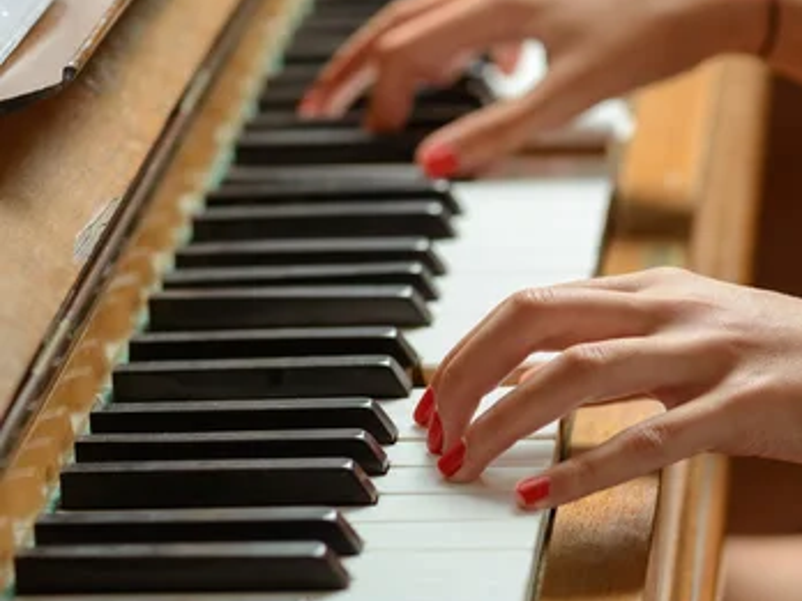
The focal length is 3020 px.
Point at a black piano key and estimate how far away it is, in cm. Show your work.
Position in the image: (178, 567)
Edges: (17, 569), (344, 569)
Size in pixels = 344 - 17 = 327 px
Physical size ≈ 9.3 cm
Depth = focal length × physical size / size in pixels = 3020 × 9.3 / 327 = 85.9 cm
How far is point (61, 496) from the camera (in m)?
0.90
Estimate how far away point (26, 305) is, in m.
0.89
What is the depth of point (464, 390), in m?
0.89
